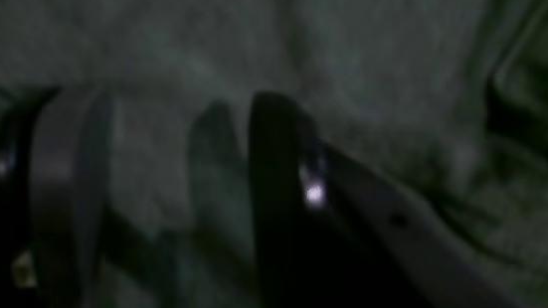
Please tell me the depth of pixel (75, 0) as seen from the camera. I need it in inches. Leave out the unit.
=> 5.2
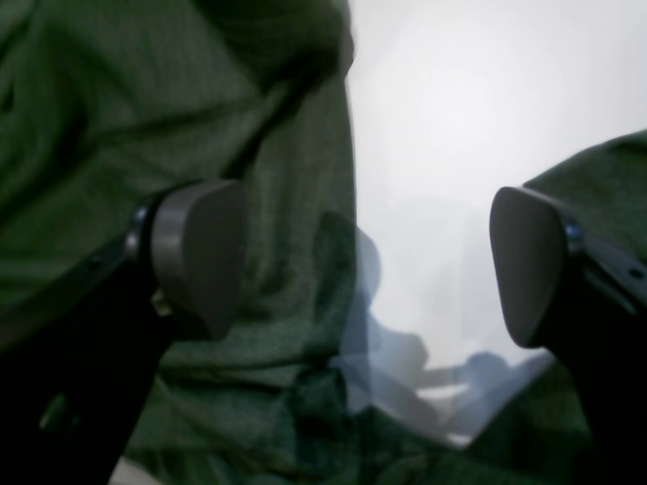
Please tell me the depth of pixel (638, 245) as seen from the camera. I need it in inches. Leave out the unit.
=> 4.4
